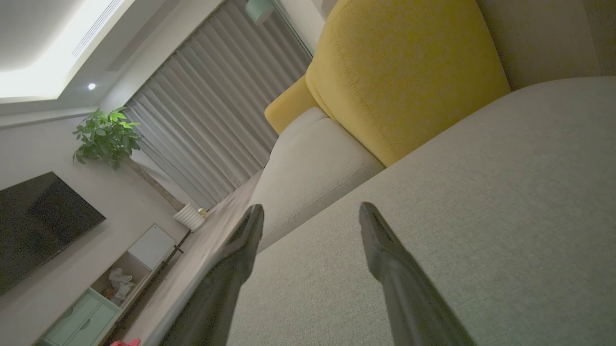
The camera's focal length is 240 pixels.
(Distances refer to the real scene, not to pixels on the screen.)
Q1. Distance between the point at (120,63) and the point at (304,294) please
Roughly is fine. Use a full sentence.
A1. The point at (304,294) lies at a distance from the point at (120,63) of about 429 cm.

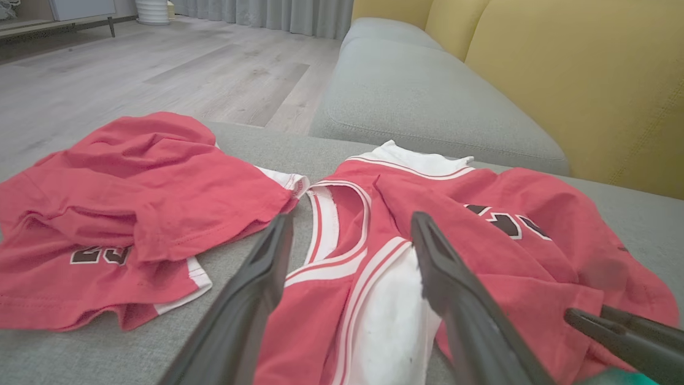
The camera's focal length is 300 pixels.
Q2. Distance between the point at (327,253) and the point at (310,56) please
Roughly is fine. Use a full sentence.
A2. The point at (310,56) lies at a distance from the point at (327,253) of about 261 cm.

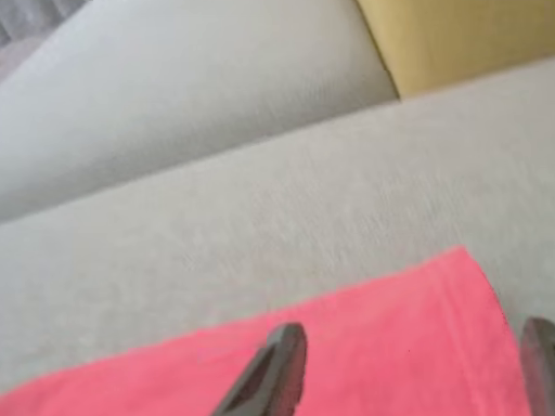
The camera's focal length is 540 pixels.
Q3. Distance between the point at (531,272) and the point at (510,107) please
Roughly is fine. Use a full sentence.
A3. The point at (510,107) lies at a distance from the point at (531,272) of about 15 cm.

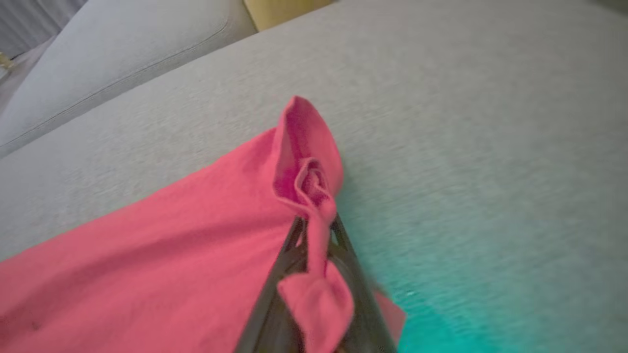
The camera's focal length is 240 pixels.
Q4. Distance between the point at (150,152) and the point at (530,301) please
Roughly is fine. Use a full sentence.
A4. The point at (530,301) lies at a distance from the point at (150,152) of about 22 cm.

